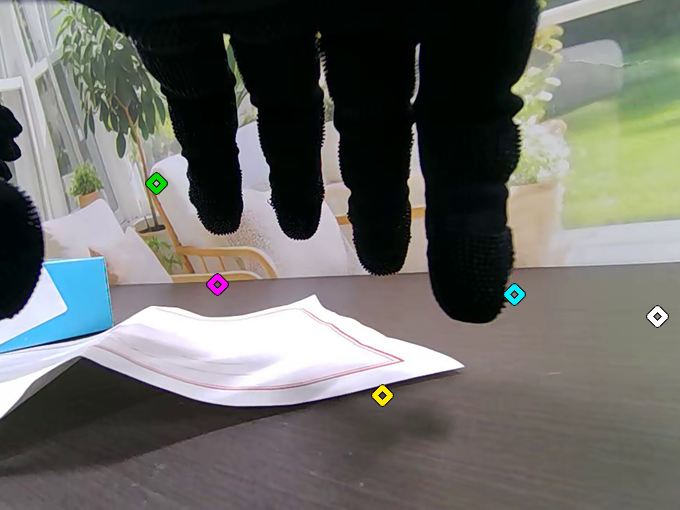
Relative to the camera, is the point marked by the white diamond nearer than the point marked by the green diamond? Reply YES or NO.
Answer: YES
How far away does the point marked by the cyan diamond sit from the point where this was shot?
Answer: Roughly 27.4 cm
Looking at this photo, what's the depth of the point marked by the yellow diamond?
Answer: Roughly 12.5 cm
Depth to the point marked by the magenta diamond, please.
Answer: Roughly 62.2 cm
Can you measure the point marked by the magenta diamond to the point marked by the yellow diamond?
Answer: Roughly 54.2 cm
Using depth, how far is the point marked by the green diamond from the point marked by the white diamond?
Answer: Roughly 67.5 cm
